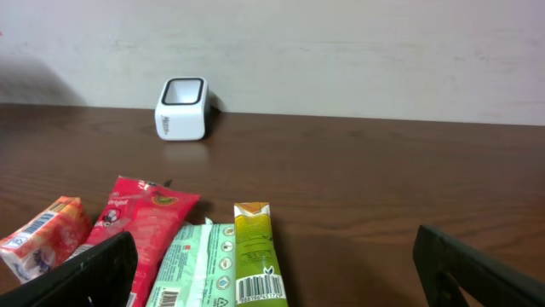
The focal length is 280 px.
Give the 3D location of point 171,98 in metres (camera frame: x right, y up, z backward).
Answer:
(-0.186, 0.101, -0.522)

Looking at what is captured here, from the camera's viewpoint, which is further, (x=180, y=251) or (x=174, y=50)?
(x=174, y=50)

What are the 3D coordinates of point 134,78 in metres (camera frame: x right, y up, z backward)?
(-0.308, 0.168, -0.624)

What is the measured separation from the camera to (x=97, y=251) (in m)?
0.08

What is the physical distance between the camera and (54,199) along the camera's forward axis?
1.232 ft

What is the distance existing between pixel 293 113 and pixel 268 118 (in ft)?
0.20

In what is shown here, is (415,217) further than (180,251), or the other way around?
(415,217)

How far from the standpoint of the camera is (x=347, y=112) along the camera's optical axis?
1.981 feet

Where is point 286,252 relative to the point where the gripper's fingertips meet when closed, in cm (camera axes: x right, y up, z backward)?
(1.8, -7.4, -20.3)

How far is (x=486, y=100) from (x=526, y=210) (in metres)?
0.29

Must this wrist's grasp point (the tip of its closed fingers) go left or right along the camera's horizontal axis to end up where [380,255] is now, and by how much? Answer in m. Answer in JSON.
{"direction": "right", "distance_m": 0.118}

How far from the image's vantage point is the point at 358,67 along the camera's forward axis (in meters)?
0.55

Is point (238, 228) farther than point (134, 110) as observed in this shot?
No

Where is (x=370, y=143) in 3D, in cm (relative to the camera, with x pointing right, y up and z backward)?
(18.2, 1.5, -50.3)

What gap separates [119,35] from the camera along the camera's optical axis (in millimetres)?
580

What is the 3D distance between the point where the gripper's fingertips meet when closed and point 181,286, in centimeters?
18.2

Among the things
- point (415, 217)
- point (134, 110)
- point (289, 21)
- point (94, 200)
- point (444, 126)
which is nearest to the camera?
point (415, 217)

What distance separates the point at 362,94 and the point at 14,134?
711 millimetres

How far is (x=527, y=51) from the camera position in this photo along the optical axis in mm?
502

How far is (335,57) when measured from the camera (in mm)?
549

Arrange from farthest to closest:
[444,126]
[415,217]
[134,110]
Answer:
[134,110] → [444,126] → [415,217]

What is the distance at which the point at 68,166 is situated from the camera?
44.5cm

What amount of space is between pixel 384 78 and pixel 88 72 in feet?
2.15

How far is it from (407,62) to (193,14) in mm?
430

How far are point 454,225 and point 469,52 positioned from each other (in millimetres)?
366

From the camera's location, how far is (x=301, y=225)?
33.1cm

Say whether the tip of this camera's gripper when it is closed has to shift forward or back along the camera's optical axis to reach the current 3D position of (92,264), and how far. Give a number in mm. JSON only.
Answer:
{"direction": "back", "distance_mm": 23}
